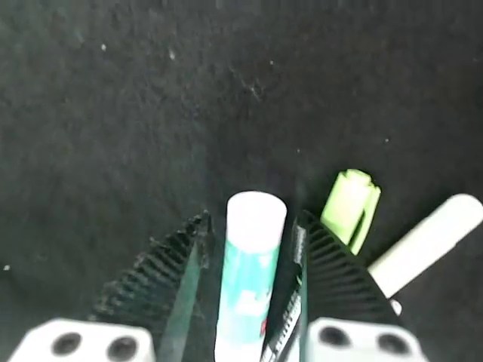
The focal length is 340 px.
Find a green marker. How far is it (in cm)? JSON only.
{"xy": [352, 200], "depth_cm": 11.8}
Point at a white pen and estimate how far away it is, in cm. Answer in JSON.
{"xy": [426, 241], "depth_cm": 12.5}
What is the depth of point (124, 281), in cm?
9.8
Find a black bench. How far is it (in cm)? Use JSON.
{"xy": [151, 90], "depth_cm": 10.7}
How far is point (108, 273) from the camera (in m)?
0.147
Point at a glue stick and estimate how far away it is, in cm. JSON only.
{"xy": [243, 286], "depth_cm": 12.9}
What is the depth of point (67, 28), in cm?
10.1
